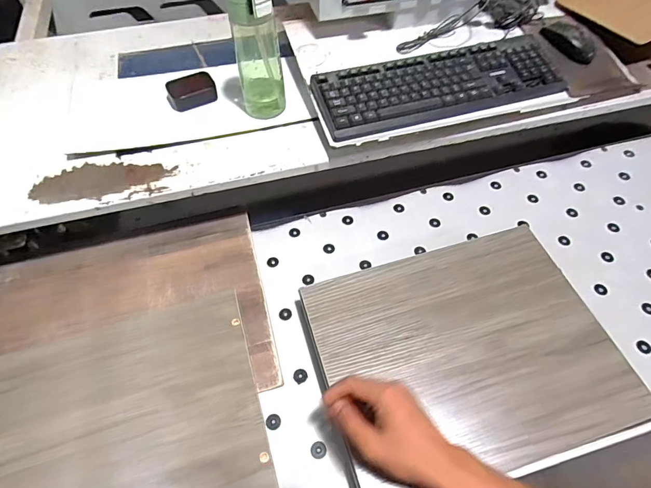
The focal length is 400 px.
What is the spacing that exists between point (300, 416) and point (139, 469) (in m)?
0.208

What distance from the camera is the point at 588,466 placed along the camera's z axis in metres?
1.334

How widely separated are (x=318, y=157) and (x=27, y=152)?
463 millimetres

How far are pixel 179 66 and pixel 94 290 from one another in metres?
0.454

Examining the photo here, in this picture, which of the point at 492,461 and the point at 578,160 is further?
the point at 578,160

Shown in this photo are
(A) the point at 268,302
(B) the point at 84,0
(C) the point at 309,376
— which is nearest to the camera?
(C) the point at 309,376

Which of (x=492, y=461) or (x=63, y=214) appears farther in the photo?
(x=63, y=214)

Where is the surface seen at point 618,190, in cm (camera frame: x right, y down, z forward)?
(55.9, -10.2, 77.2)

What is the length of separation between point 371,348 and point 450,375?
4.19 inches

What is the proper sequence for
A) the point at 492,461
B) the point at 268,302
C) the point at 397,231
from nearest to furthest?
the point at 492,461 → the point at 268,302 → the point at 397,231

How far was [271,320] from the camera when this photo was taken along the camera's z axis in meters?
0.629

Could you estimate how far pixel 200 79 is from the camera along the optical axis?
0.704 m

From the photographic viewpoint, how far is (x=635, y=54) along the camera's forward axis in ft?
2.472

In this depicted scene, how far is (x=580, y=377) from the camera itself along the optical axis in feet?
1.707

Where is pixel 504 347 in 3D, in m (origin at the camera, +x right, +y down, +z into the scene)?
(0.240, 0.139, 0.543)

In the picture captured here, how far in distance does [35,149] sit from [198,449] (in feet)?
1.736

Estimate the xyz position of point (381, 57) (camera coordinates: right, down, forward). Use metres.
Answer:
(0.101, -0.338, 0.732)

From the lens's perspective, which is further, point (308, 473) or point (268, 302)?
point (268, 302)

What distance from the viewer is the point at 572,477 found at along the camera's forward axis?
4.362ft

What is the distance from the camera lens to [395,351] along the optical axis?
543 mm

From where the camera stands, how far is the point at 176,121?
2.275 ft

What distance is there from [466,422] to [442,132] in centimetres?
45.0

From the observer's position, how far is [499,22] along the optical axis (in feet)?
2.535
